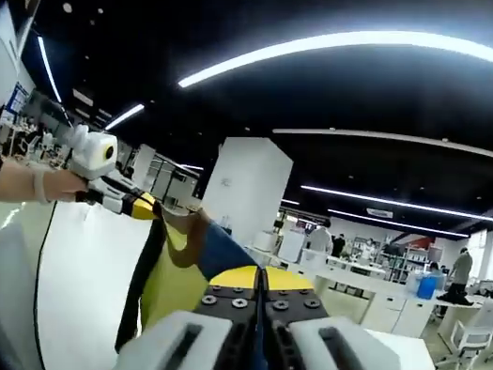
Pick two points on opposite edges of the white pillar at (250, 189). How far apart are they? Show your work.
True size ≈ 136.0 cm
Opposite edges: (210, 177), (280, 199)
Apparent size = sqrt((280 - 210)^2 + (199 - 177)^2) = 73 px
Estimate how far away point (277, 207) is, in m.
3.750
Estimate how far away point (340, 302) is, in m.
3.152
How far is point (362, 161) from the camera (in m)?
3.281
